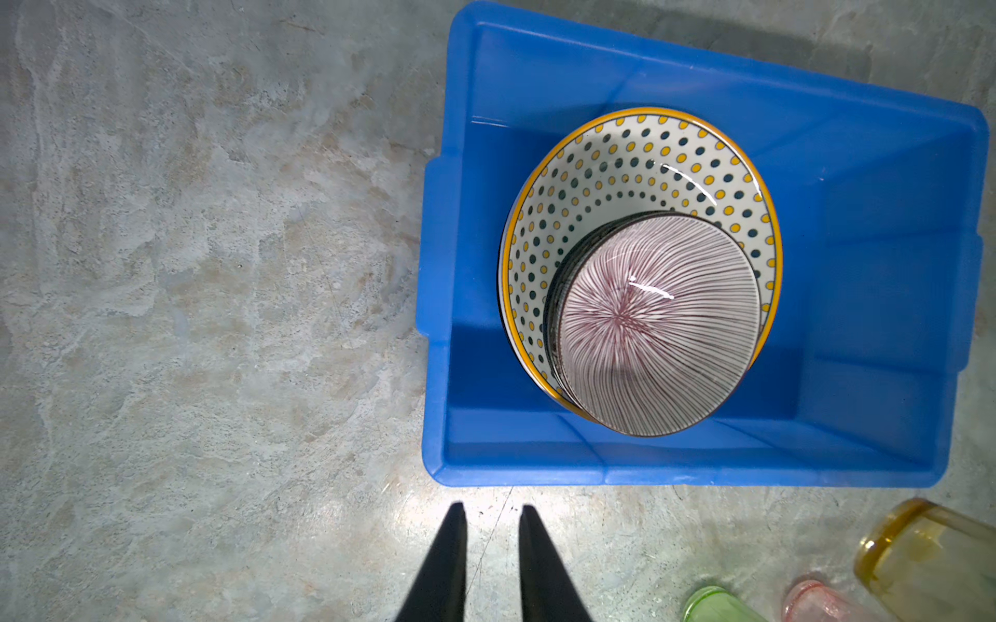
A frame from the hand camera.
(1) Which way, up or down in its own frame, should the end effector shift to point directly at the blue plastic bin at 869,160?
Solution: It's up.
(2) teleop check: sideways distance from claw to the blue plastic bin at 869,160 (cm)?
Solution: That's 31.0 cm to the right.
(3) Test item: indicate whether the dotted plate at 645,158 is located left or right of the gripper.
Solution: That's right.
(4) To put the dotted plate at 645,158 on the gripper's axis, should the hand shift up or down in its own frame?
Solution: Shift up.
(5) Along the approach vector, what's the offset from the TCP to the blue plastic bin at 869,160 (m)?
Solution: Roughly 0.242 m ahead of the tips.
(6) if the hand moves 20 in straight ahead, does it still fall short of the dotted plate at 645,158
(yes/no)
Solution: no
